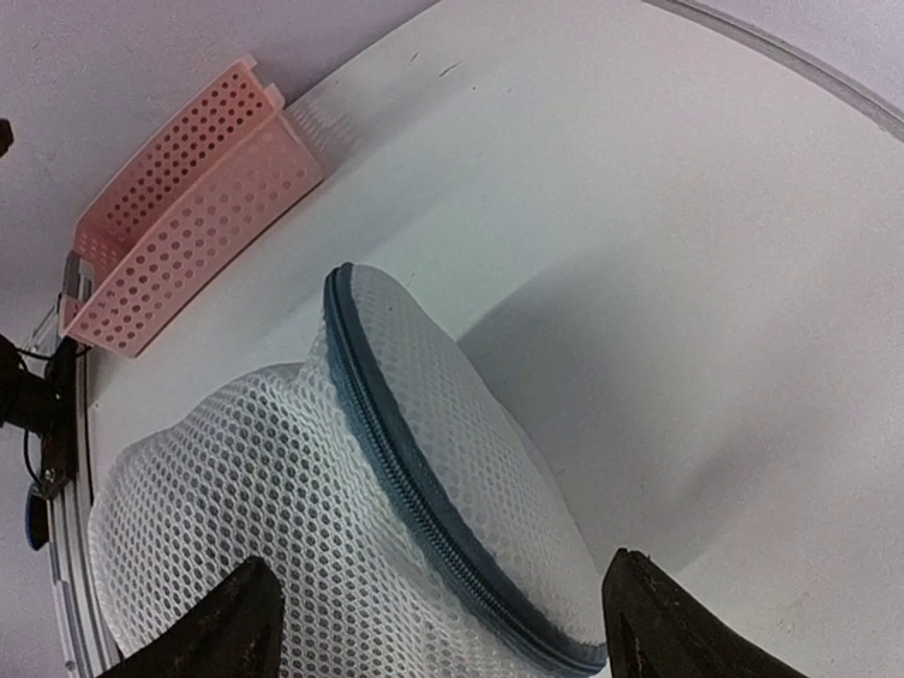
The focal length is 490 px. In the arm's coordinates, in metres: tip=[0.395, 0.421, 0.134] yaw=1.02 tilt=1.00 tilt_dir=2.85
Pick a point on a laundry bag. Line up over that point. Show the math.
Laundry bag: at (365, 466)
Going straight down, the gripper lands at: (445, 582)
Offset right in the image ≈ -0.015 m
Offset up in the image ≈ 0.025 m
Image right, in the arm's axes = (cos(yaw), sin(yaw)) = (cos(1.02), sin(1.02)) = (0.523, 0.852)
Image up, in the arm's axes = (-sin(yaw), cos(yaw)) = (-0.852, 0.523)
Move = offset right × image right + offset up × image up = -0.015 × (0.523, 0.852) + 0.025 × (-0.852, 0.523) = (-0.029, 0.000) m
Goal = tip + move = (0.395, 0.421) + (-0.029, 0.000) = (0.366, 0.421) m
Length of the move = √((-0.029)² + 0.000²) = 0.029 m
Lined up to begin with (within 0.02 m)? 0.029 ≥ 0.02, so no
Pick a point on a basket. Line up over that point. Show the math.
Basket: at (228, 165)
Going straight down, the gripper lands at: (445, 582)
Offset right in the image ≈ -0.202 m
Offset up in the image ≈ 0.283 m
Image right, in the arm's axes = (cos(yaw), sin(yaw)) = (cos(1.02), sin(1.02)) = (0.523, 0.852)
Image up, in the arm's axes = (-sin(yaw), cos(yaw)) = (-0.852, 0.523)
Move = offset right × image right + offset up × image up = -0.202 × (0.523, 0.852) + 0.283 × (-0.852, 0.523) = (-0.347, -0.024) m
Goal = tip + move = (0.395, 0.421) + (-0.347, -0.024) = (0.048, 0.397) m
Length of the move = √((-0.347)² + (-0.024)²) = 0.348 m
Lined up to begin with (within 0.02 m)? 0.348 ≥ 0.02, so no
